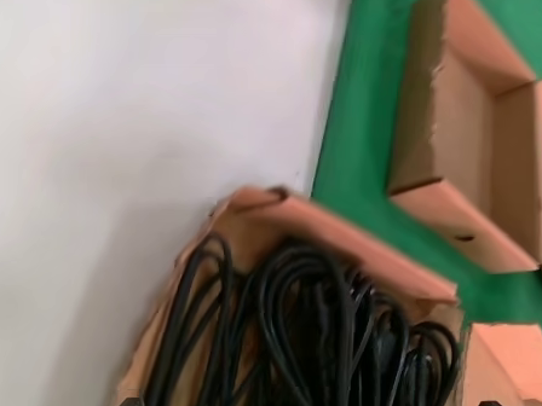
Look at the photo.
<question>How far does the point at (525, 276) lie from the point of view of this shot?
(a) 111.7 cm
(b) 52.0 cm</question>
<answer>b</answer>
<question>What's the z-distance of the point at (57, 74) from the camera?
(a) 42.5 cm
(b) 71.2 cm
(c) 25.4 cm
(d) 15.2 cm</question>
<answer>c</answer>
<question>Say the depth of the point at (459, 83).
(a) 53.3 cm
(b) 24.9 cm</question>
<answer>a</answer>
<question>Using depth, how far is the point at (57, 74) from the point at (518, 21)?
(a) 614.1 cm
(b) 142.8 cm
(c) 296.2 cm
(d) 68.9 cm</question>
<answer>d</answer>
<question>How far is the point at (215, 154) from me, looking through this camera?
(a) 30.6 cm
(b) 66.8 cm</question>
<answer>a</answer>
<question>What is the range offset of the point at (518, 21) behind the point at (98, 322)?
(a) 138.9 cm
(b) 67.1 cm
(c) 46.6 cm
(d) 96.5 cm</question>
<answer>c</answer>
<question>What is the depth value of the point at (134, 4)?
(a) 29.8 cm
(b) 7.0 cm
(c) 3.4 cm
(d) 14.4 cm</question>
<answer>a</answer>
